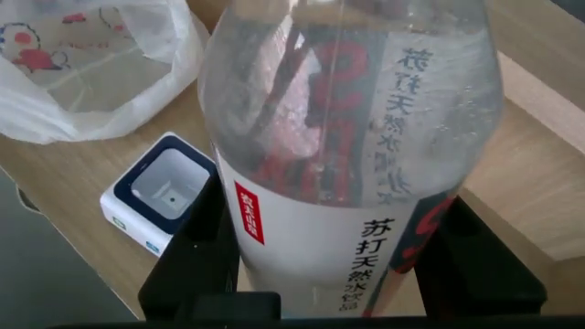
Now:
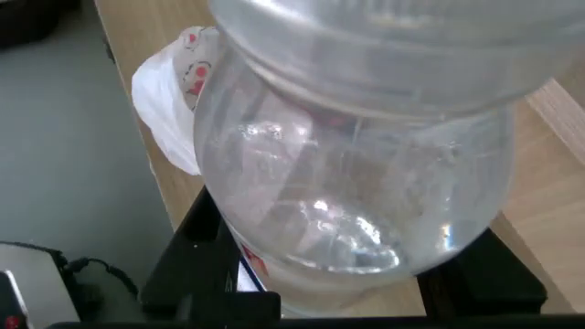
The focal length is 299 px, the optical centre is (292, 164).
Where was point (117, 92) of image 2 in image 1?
out of view
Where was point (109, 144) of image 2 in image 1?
out of view
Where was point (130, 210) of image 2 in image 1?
[8, 251]
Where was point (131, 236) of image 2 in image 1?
[18, 279]
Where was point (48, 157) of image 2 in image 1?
out of view
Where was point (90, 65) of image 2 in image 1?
out of view
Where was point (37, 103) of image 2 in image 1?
out of view
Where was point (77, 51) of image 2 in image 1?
out of view
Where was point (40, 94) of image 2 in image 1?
out of view
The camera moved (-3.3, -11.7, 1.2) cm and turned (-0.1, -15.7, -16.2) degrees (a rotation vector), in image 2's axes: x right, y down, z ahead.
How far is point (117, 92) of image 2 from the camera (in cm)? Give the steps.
In image 1: out of view, so can't triangulate
Estimated depth ≈ 124.4 cm
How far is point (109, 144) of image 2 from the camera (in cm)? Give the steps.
In image 1: out of view, so can't triangulate
Estimated depth ≈ 113.9 cm
